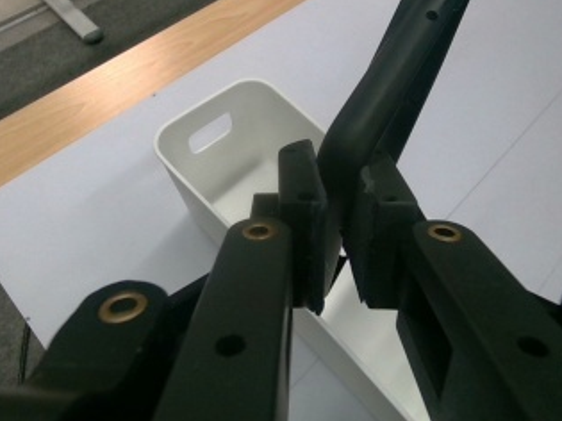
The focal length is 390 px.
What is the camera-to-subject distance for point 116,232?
334 millimetres

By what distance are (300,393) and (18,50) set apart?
1.67m

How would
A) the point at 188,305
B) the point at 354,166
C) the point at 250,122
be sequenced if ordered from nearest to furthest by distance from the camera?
the point at 188,305, the point at 354,166, the point at 250,122

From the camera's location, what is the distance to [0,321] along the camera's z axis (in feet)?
3.28

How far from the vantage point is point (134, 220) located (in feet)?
1.11

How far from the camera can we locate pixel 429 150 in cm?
36.7

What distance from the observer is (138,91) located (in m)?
0.44

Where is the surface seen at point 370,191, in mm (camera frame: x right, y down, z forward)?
(21, -4, 91)

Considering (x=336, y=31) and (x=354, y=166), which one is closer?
(x=354, y=166)

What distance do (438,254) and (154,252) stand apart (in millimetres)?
288

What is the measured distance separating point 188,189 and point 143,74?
0.891 ft

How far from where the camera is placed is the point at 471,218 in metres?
0.33

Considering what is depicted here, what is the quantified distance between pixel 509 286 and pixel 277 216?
0.05m

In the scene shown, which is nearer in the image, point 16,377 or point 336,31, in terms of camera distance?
point 336,31

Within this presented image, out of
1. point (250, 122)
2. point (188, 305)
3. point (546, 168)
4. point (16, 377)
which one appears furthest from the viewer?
point (16, 377)

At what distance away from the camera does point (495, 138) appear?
1.221 ft

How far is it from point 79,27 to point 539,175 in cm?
158.7

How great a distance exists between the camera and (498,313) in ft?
0.19

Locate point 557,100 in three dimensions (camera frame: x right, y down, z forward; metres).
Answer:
(0.295, -0.117, 0.394)

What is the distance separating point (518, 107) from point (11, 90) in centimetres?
153.5

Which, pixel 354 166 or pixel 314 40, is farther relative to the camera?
pixel 314 40

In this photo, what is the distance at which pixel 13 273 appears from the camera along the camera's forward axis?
1.048 ft

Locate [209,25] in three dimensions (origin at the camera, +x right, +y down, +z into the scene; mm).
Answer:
(-89, -232, 491)
